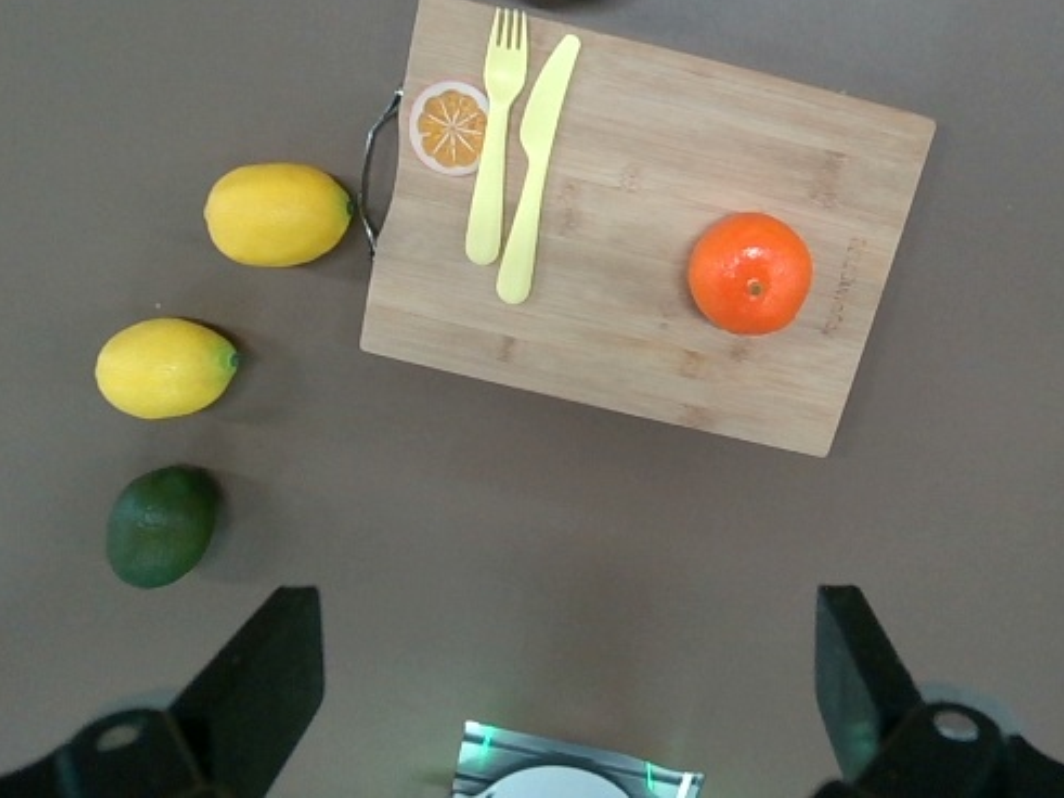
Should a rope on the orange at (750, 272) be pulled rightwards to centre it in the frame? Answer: no
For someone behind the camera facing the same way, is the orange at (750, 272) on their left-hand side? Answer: no
